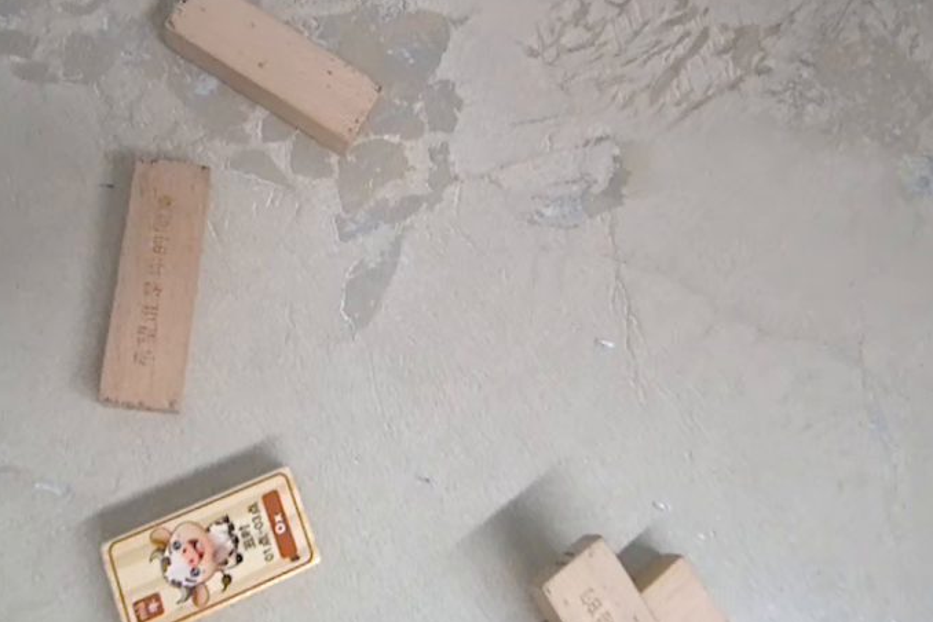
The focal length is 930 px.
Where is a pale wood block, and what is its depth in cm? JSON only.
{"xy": [227, 35], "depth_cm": 32.1}
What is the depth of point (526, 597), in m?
0.298
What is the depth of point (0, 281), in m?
0.301
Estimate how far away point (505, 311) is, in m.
0.323
